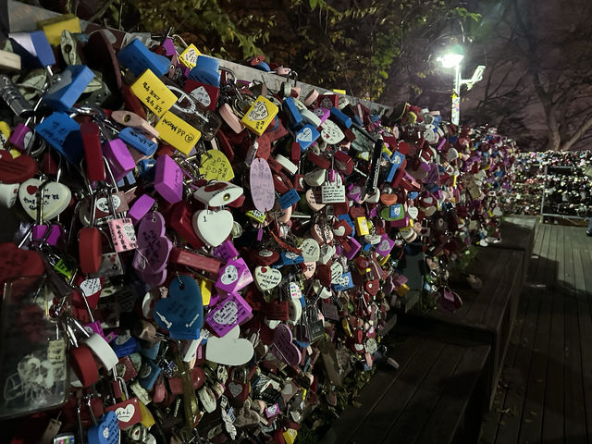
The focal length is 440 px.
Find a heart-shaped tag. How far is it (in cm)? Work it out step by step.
Pixel: (181, 309)
Edges: (178, 339), (183, 275)
Size in pixels = sqrt((183 - 178)**2 + (339 - 275)**2) = 64 px
Actual size ~ 7.2 cm
Distance = focal length * actual size / size in pixels = 440 * 7.2 / 64 = 49.5 cm
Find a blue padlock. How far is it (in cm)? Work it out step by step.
Pixel: (68, 88)
Edges: (50, 106), (87, 67)
Size in pixels = sqrt((87 - 50)**2 + (106 - 67)**2) = 54 px
Actual size ~ 5.1 cm
Distance = focal length * actual size / size in pixels = 440 * 5.1 / 54 = 41.6 cm
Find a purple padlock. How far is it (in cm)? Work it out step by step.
Pixel: (168, 179)
Edges: (164, 154), (174, 203)
Size in pixels = sqrt((174 - 164)**2 + (203 - 154)**2) = 50 px
Actual size ~ 5.4 cm
Distance = focal length * actual size / size in pixels = 440 * 5.4 / 50 = 47.5 cm
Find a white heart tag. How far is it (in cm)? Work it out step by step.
Pixel: (50, 198)
Edges: (18, 195), (69, 202)
Size in pixels = sqrt((69 - 18)**2 + (202 - 195)**2) = 51 px
Actual size ~ 4.9 cm
Distance = focal length * actual size / size in pixels = 440 * 4.9 / 51 = 42.3 cm
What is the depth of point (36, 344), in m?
0.381
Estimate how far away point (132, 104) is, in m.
0.472
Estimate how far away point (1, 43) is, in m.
0.412
